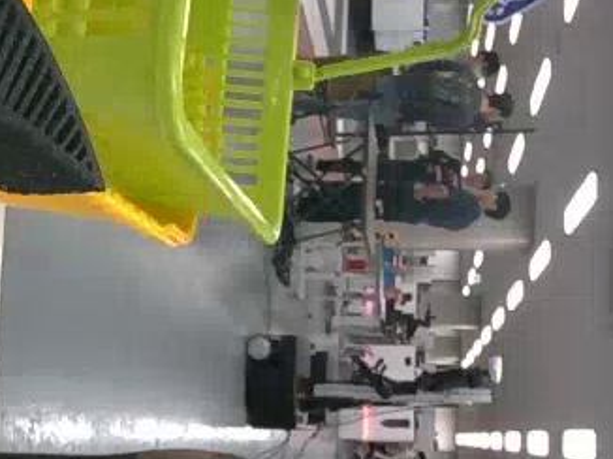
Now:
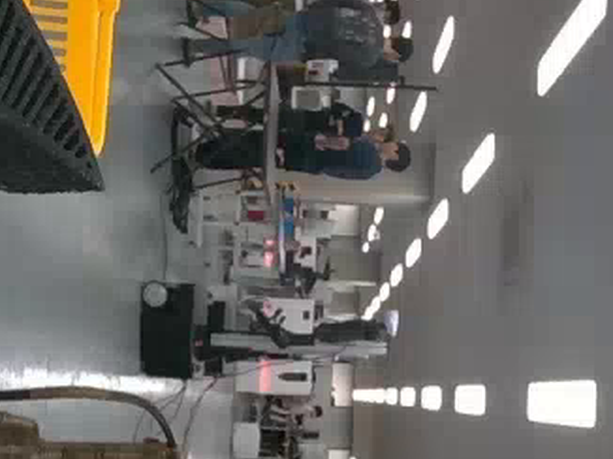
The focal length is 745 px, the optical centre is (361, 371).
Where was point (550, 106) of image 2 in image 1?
out of view
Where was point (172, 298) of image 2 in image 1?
[275, 350]
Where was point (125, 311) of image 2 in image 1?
[230, 364]
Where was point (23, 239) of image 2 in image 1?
[134, 300]
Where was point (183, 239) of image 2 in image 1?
[286, 292]
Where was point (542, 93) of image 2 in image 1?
out of view
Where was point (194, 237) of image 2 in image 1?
[297, 290]
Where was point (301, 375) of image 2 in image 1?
[404, 421]
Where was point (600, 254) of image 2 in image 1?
out of view
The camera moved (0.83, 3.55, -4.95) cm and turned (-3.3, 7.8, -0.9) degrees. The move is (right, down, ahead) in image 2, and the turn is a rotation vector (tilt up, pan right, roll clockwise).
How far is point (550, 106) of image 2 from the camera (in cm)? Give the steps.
In image 1: out of view, so can't triangulate
Estimated depth ≈ 513.4 cm
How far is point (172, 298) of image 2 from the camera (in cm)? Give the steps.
In image 1: (275, 350)
Lens distortion: small
With the camera's turn undone = (275, 350) rotated by (3.3, -7.8, 0.9) degrees = (170, 304)
Parallax in y = 304 - 298 = 6 px, too small to triangulate
Estimated depth ≈ 454.3 cm
